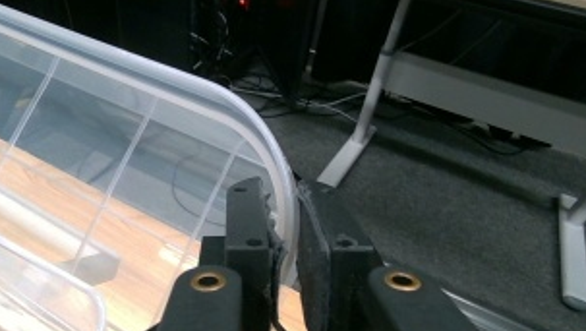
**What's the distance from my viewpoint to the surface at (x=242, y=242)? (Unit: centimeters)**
Approximately 8cm

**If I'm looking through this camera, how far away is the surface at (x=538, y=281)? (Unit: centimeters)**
Approximately 128cm

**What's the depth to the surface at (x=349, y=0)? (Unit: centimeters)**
Approximately 168cm

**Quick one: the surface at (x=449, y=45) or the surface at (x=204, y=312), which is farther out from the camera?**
The surface at (x=449, y=45)

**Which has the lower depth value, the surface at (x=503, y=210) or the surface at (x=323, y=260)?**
The surface at (x=323, y=260)

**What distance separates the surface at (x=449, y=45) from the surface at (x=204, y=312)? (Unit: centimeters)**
Approximately 168cm

